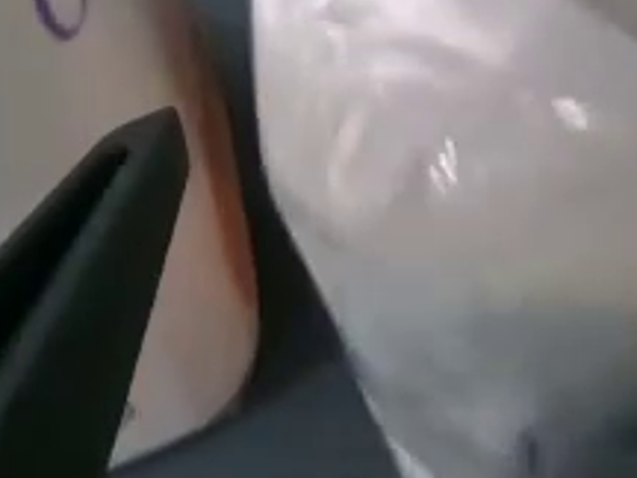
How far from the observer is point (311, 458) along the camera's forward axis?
0.736 feet

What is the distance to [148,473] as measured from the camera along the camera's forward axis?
0.754 feet

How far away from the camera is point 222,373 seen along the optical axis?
22.4 centimetres

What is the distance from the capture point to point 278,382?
23.5 centimetres

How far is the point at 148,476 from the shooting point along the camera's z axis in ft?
0.75

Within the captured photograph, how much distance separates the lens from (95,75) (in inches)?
6.30

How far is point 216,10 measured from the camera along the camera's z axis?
0.34m
